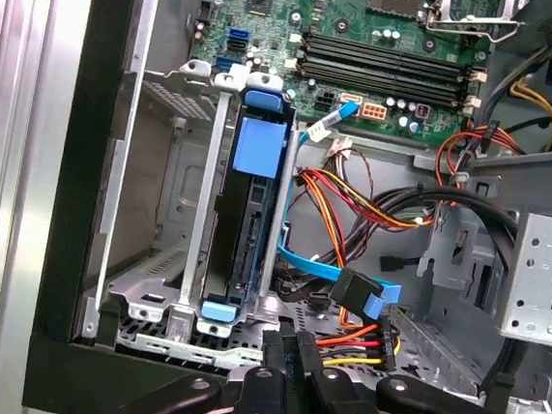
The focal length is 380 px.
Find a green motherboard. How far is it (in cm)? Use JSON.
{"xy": [275, 2], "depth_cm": 31.7}
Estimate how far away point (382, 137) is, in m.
0.33
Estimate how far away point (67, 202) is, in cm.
17.1
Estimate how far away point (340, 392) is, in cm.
10.1
